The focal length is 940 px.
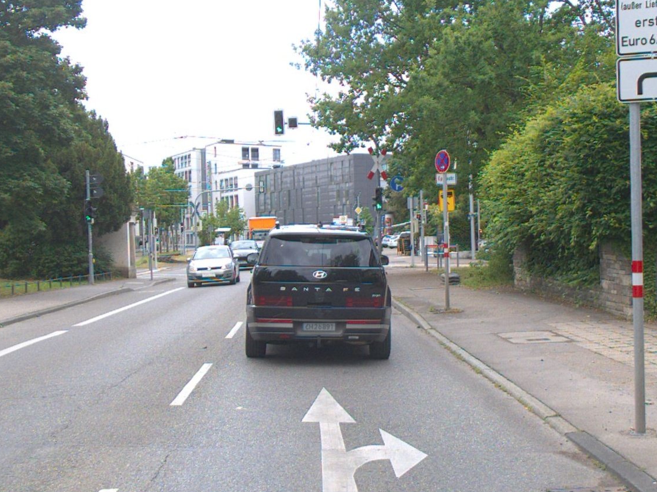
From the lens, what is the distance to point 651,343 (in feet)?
41.3

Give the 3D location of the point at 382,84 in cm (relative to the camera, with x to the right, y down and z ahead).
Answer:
(178, -508, 3107)

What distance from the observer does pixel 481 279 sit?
25611 mm

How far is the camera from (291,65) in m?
31.7

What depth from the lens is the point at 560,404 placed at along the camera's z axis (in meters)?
8.60

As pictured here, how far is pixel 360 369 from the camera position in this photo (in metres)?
11.4

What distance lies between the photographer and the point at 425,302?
20.7 meters

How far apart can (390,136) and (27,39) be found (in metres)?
14.5

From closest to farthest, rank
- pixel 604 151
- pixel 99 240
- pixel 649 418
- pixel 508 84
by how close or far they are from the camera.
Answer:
pixel 649 418 < pixel 604 151 < pixel 508 84 < pixel 99 240

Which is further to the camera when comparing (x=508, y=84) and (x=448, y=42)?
(x=508, y=84)

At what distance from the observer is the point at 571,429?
7638 millimetres

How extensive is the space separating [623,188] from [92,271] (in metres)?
30.5

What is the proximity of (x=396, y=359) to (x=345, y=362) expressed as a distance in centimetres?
66

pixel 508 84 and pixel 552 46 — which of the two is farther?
pixel 508 84

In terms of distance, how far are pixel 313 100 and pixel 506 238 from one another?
15.0 metres

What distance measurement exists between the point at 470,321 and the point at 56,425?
9.92 m

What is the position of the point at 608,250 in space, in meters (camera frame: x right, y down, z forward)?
(5.00, 0.08, 16.91)

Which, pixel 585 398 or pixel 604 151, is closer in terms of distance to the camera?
pixel 585 398

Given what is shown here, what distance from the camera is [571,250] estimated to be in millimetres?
17384

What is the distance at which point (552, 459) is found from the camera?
691cm

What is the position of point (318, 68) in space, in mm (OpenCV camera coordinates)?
(-337, -5725, 31813)

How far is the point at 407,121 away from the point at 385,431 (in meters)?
23.5

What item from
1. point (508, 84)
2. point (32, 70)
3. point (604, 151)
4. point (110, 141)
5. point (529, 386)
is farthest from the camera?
point (110, 141)
